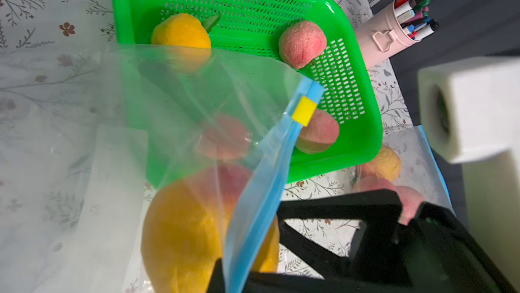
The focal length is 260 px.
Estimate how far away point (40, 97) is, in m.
0.28
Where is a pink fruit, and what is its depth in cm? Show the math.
Pixel: (301, 43)
Endpoints: (289, 27), (312, 59)
Size in pixels = sqrt((312 - 289)^2 + (59 - 27)^2) = 39 px
True size: about 6.1 cm
Depth = focal length * true size / size in pixels = 260 * 6.1 / 39 = 40.7 cm
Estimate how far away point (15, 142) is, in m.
0.26
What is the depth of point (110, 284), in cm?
26.8
